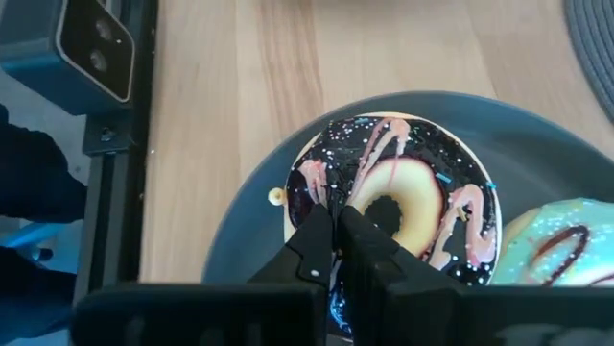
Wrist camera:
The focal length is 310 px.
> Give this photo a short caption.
Gripper over decorated donuts
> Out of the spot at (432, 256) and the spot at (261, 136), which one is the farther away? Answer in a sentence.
Between the spot at (432, 256) and the spot at (261, 136), the more distant from the lens is the spot at (261, 136).
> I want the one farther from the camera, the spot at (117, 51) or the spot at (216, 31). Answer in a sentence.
Between the spot at (117, 51) and the spot at (216, 31), the object deeper in the scene is the spot at (216, 31).
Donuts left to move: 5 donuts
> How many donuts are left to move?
There are 5 donuts left to move.
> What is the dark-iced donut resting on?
The dark-iced donut is on a dark grey plate.
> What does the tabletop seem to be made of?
The tabletop seems to be made of light wood.
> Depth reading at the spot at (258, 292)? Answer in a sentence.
Relative to the camera, the spot at (258, 292) sits at a depth of 1.4 inches.
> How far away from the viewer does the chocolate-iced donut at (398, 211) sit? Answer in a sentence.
The camera depth at the chocolate-iced donut at (398, 211) is 4.3 inches.
